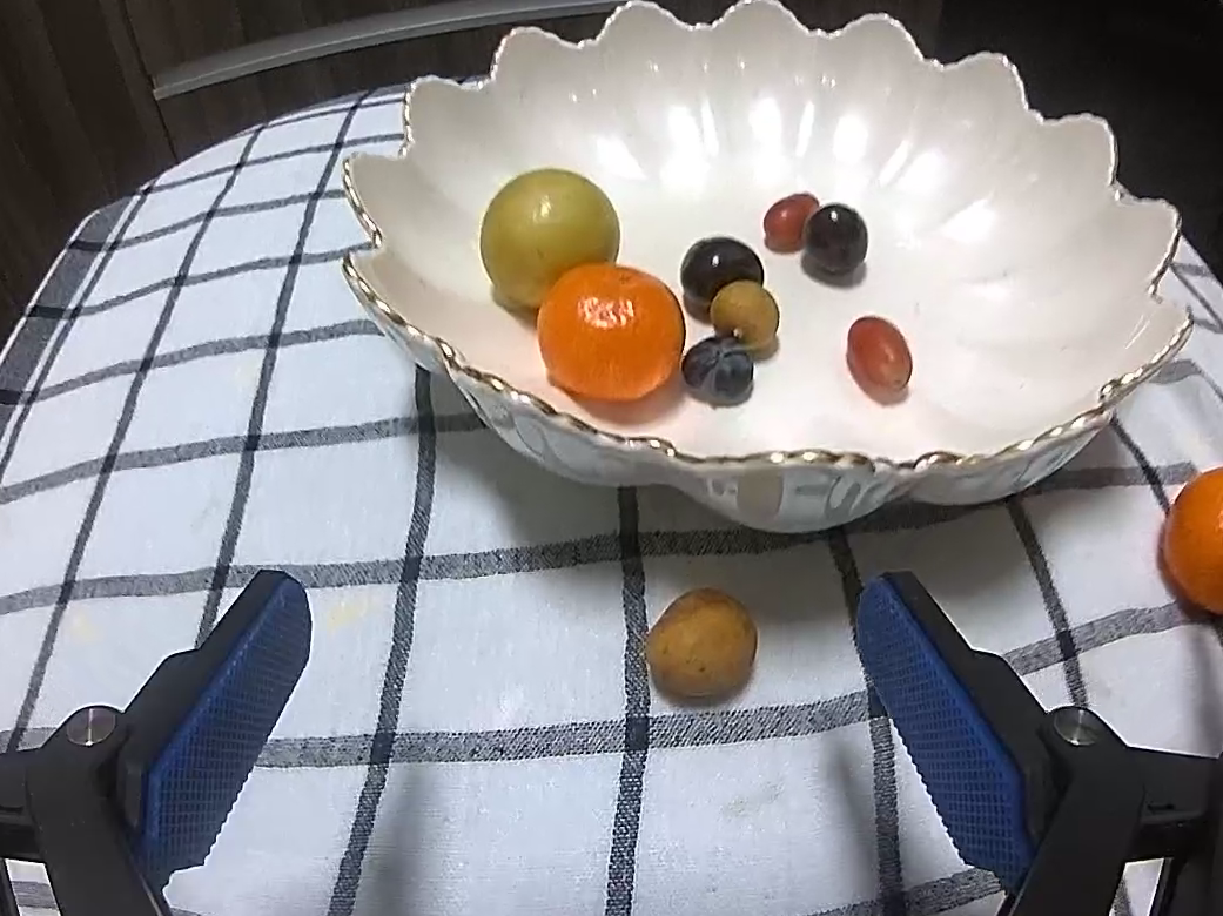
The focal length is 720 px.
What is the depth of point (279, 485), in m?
0.214
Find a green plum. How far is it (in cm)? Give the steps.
Location: (549, 222)
Opposite edges: (486, 269), (603, 193)
Apparent span = √((603 − 486)² + (269 − 193)²) = 140 px
Real span ≈ 4.6 cm
Depth = focal length × real span / apparent span = 720 × 4.6 / 140 = 23.7 cm
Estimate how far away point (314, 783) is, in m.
0.148
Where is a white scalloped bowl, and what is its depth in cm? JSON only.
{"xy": [1013, 264], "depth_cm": 24.3}
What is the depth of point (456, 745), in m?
0.156
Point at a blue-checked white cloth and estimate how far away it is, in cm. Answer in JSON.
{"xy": [490, 869], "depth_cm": 13.4}
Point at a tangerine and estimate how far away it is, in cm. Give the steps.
Location: (607, 317)
Opposite edges: (538, 331), (684, 331)
Apparent span = 684 − 538 = 146 px
Real span ≈ 4.2 cm
Depth = focal length × real span / apparent span = 720 × 4.2 / 146 = 20.7 cm
